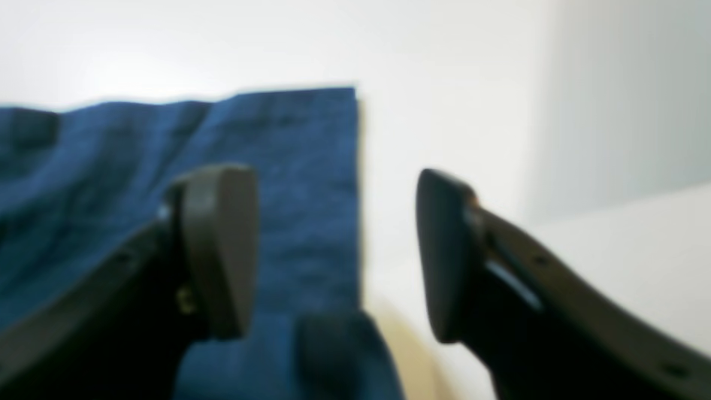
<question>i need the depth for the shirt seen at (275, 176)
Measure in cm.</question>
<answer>~17.8 cm</answer>
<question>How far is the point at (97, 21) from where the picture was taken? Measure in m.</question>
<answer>~0.208 m</answer>
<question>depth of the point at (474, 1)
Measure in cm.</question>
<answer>~20.7 cm</answer>
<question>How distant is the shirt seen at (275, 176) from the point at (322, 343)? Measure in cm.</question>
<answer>~7.3 cm</answer>
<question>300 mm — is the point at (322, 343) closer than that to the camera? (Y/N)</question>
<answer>Y</answer>
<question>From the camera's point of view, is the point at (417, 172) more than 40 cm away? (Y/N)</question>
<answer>N</answer>
